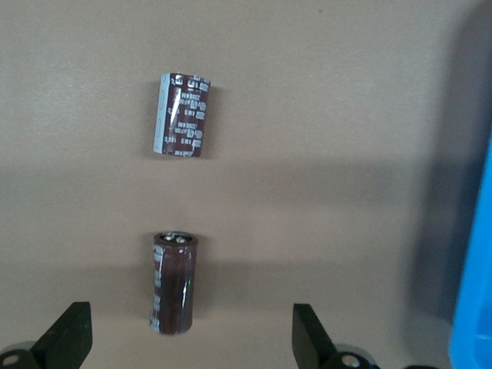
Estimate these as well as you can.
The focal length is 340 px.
Q1. up or down, gripper frame, gripper line to the brown electrolytic capacitor at (173, 247), how far
A1. 0.025 metres up

Q2. The brown electrolytic capacitor at (173, 247), left of the hand or right of it?
A2. left

Q3. What's the remaining forward stroke to the brown electrolytic capacitor at (173, 247)?
A3. 0.048 metres

